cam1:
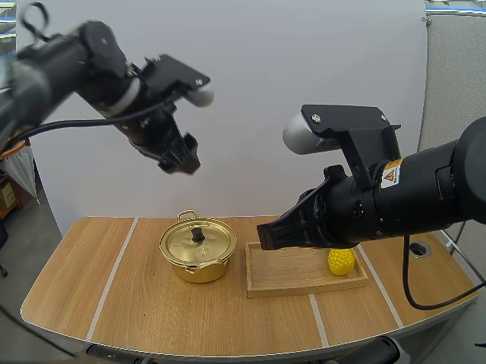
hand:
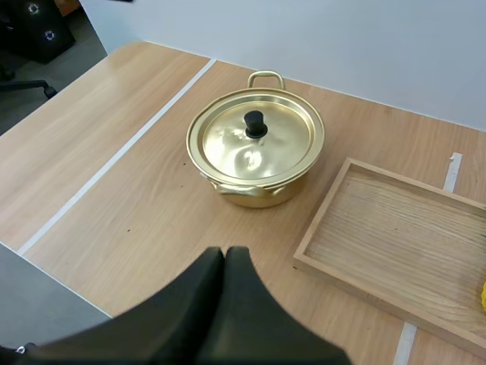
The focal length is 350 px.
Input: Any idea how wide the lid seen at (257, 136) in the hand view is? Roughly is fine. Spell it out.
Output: Seventeen centimetres.
